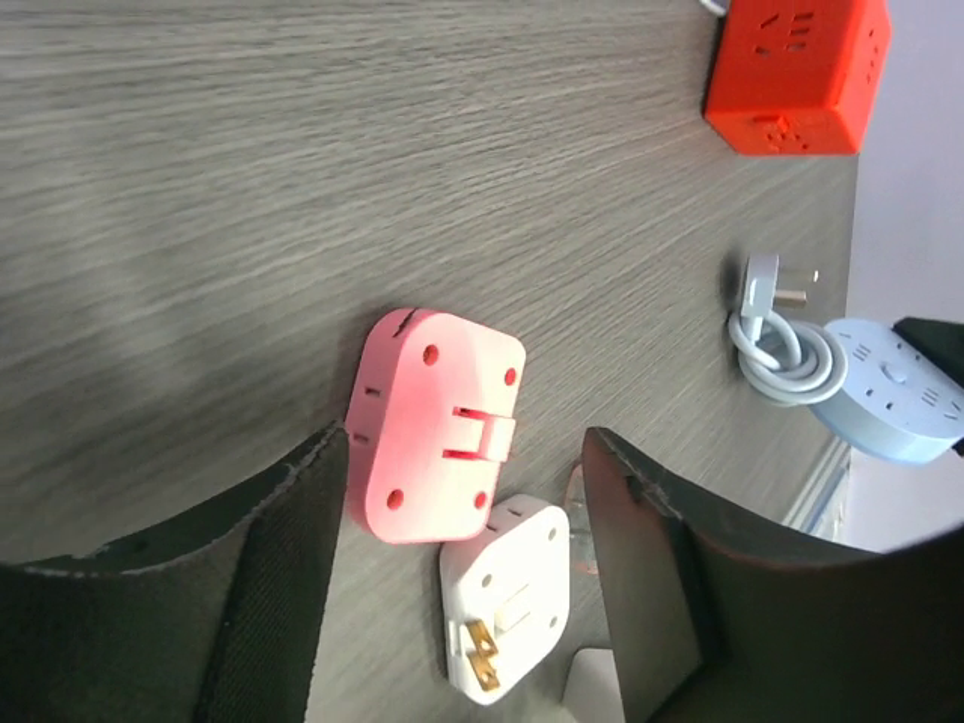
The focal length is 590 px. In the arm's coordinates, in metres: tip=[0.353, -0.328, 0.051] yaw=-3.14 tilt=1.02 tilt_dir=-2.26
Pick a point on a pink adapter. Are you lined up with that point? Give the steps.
Pink adapter: pixel (414, 407)
Where the gripper would land, going straight down: (419, 423)
Gap right in the image ≈ -0.002 m
Gap up in the image ≈ 0.005 m
Image right, in the arm's axes = (cos(yaw), sin(yaw)) = (cos(-3.14), sin(-3.14)) = (-1.000, -0.002)
Image up, in the arm's axes = (-sin(yaw), cos(yaw)) = (0.002, -1.000)
Move = gap right × image right + gap up × image up = -0.002 × (-1.000, -0.002) + 0.005 × (0.002, -1.000) = (0.002, -0.005) m
New position = tip + move = (0.353, -0.328) + (0.002, -0.005) = (0.355, -0.333) m
Length of the move = √(0.002² + (-0.005)²) = 0.005 m
Lined up (within 0.02 m)? 0.005 < 0.02, so yes
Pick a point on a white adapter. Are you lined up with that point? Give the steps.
White adapter: pixel (505, 595)
Where the gripper would land, going straight down: (419, 423)
Gap right in the image ≈ 0.040 m
Gap up in the image ≈ -0.070 m
Image right, in the arm's axes = (cos(yaw), sin(yaw)) = (cos(-3.14), sin(-3.14)) = (-1.000, -0.002)
Image up, in the arm's axes = (-sin(yaw), cos(yaw)) = (0.002, -1.000)
Move = gap right × image right + gap up × image up = 0.040 × (-1.000, -0.002) + (-0.070) × (0.002, -1.000) = (-0.040, 0.070) m
New position = tip + move = (0.353, -0.328) + (-0.040, 0.070) = (0.313, -0.258) m
Length of the move = √((-0.040)² + 0.070²) = 0.081 m
Lined up (within 0.02 m)? 0.081 ≥ 0.02, so no
